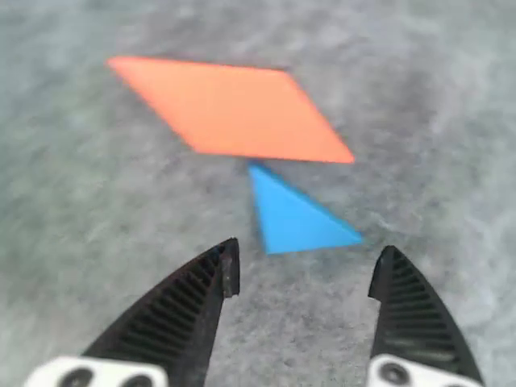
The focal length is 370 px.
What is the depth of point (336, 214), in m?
0.143
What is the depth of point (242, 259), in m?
0.149
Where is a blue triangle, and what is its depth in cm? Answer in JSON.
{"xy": [296, 223], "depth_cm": 13.7}
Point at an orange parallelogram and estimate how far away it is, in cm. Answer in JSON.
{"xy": [247, 112], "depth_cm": 11.5}
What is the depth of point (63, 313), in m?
0.152
